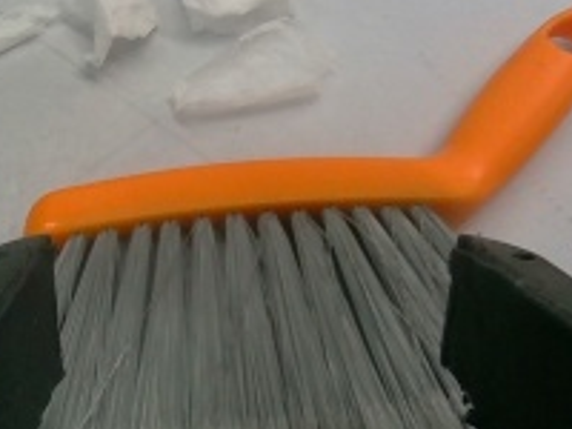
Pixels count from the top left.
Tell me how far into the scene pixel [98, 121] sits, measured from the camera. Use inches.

7.5 in

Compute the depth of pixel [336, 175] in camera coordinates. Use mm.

173 mm

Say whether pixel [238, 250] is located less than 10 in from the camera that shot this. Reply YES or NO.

YES

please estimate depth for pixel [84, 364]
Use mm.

135 mm

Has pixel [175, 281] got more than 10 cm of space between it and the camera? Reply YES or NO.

YES

